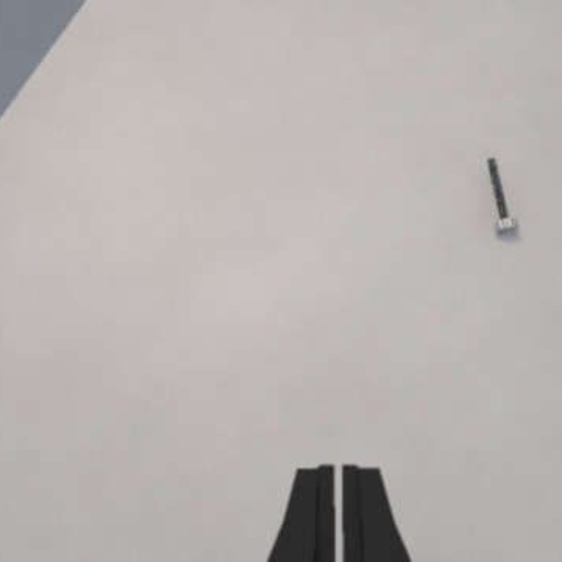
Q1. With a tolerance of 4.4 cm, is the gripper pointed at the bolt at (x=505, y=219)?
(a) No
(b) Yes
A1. (a)

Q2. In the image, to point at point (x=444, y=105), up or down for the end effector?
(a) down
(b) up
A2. (b)

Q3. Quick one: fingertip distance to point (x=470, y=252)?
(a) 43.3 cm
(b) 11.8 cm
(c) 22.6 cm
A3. (b)

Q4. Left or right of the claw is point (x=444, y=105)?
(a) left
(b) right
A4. (b)

